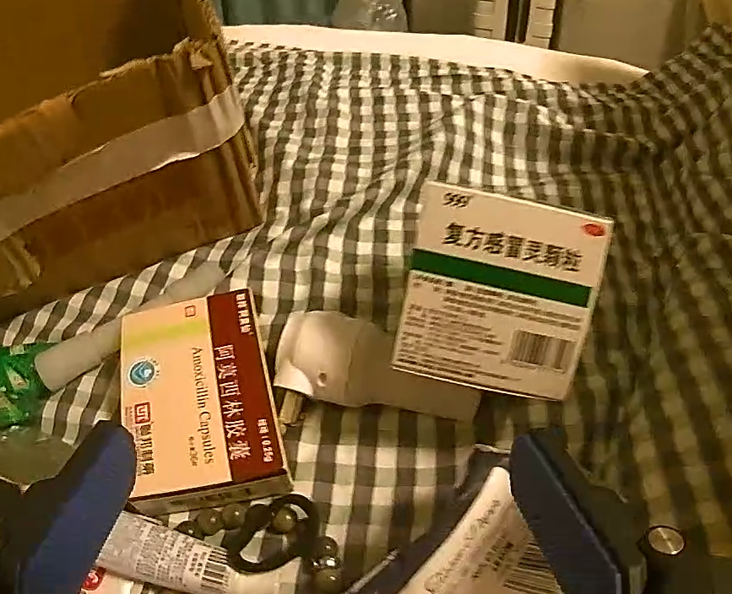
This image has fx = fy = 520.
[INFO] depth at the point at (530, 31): 1517 mm
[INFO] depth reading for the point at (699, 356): 212 mm
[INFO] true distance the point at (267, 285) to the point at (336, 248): 51 mm
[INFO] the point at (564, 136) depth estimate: 374 mm
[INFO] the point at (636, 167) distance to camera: 372 mm
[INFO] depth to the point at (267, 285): 299 mm
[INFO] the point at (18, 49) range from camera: 331 mm
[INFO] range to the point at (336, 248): 323 mm
